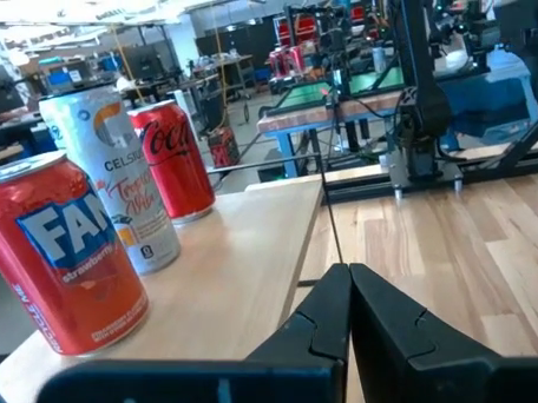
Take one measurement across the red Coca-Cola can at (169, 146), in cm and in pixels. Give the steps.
Real size ≈ 12.3 cm
Edges: (153, 104), (197, 217)
Apparent size = sqrt((197 - 153)^2 + (217 - 104)^2) = 121 px
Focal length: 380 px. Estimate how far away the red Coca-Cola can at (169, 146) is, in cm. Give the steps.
Depth = focal length * real size / apparent size = 380 * 12.3 / 121 = 38.6 cm
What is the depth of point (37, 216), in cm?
20.4
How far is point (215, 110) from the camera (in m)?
4.958
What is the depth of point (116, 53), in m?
4.767
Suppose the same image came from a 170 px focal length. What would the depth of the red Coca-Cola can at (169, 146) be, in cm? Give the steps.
Depth = focal length * real size / apparent size = 170 * 12.3 / 121 = 17.3 cm
